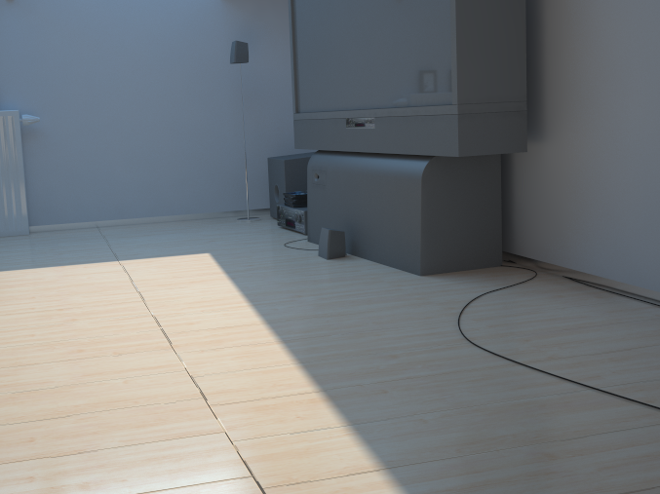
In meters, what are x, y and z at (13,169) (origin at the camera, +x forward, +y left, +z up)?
(5.36, 2.01, 0.49)

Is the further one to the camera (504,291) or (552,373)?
(504,291)

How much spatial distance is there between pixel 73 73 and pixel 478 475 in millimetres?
4618

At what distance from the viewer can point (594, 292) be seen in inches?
125

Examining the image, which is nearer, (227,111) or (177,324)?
(177,324)

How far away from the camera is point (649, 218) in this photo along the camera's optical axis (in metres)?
2.96

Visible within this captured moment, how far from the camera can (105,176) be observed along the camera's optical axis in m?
5.68

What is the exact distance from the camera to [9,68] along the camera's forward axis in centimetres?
539

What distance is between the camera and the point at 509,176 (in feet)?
12.4

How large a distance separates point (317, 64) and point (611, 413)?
9.63ft

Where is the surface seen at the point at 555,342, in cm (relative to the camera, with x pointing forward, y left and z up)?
(253, -64, -27)

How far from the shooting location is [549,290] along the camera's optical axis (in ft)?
10.6

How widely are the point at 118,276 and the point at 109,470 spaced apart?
7.32 feet

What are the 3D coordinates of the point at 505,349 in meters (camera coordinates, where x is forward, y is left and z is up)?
(2.48, -0.49, -0.29)

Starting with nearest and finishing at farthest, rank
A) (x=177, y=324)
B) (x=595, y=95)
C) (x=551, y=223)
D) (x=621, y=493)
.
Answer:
(x=621, y=493) < (x=177, y=324) < (x=595, y=95) < (x=551, y=223)

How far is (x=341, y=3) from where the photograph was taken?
4146 mm

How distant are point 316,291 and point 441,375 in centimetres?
116

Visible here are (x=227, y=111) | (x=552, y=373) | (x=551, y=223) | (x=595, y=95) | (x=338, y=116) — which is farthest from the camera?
(x=227, y=111)

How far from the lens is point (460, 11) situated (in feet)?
10.7

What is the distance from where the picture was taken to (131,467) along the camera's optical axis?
5.62 ft

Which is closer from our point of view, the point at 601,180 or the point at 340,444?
the point at 340,444

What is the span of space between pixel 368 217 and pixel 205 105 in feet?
7.43

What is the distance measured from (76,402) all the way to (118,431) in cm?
26
